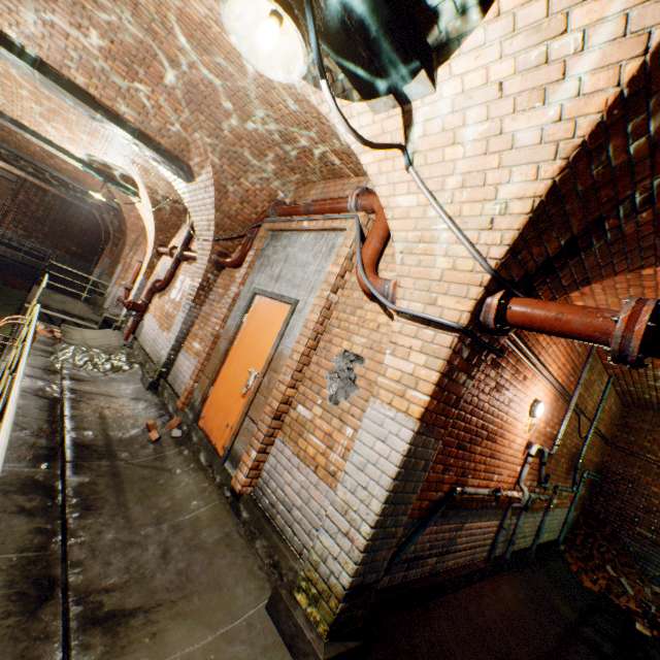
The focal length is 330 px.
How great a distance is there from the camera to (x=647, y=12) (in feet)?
4.56

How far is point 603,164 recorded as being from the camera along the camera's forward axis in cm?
186

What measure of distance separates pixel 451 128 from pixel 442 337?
1.42m

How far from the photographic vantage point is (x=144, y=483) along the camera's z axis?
3.84 metres

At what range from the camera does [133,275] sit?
37.6 ft

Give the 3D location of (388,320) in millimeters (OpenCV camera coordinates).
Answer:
(559, -94, 3168)

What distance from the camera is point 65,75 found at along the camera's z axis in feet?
15.0

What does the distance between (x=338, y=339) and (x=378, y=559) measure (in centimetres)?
196

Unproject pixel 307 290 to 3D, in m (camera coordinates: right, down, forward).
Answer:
(-0.28, -0.49, 4.11)

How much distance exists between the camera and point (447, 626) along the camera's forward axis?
3.39 m

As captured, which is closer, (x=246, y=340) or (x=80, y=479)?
(x=80, y=479)

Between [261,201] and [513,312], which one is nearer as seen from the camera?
[513,312]

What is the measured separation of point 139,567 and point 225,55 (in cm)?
484

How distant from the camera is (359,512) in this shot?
246cm

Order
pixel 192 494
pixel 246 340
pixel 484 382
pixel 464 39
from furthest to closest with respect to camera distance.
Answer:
pixel 246 340 > pixel 192 494 > pixel 484 382 > pixel 464 39

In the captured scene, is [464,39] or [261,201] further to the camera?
[261,201]

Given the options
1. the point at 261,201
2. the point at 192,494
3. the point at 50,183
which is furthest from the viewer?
the point at 50,183

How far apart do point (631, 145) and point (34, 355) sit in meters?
9.09

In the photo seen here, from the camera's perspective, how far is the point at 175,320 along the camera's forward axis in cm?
672

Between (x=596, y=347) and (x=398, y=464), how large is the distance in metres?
5.46

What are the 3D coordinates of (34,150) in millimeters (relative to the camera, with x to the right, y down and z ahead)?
(-9890, -6024, 11047)

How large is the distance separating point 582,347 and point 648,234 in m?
3.64

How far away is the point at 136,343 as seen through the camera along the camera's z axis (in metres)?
8.41
